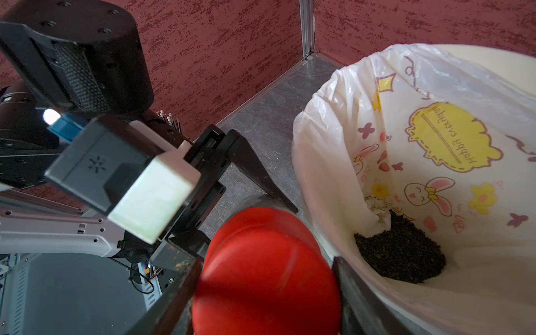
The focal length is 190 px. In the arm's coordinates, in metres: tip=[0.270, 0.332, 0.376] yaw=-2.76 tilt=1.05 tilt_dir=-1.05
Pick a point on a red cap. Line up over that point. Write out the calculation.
Red cap: at (267, 261)
Where the gripper would land: (265, 271)
Offset right in the picture ≈ 0.007 m
Offset up in the picture ≈ 0.001 m
Picture right, in the arm's axes = (cos(yaw), sin(yaw)) = (cos(-2.76), sin(-2.76)) = (-0.928, -0.372)
Picture up, in the arm's axes = (-sin(yaw), cos(yaw)) = (0.372, -0.928)
Move = offset right · picture right + offset up · picture up = 0.007 · (-0.928, -0.372) + 0.001 · (0.372, -0.928) = (-0.006, -0.004) m
Goal = tip + move = (0.270, 0.332) + (-0.006, -0.004) = (0.264, 0.328) m
Length of the move = √((-0.006)² + (-0.004)²) = 0.007 m
Lined up to begin with (within 0.02 m)? 0.007 < 0.02, so yes
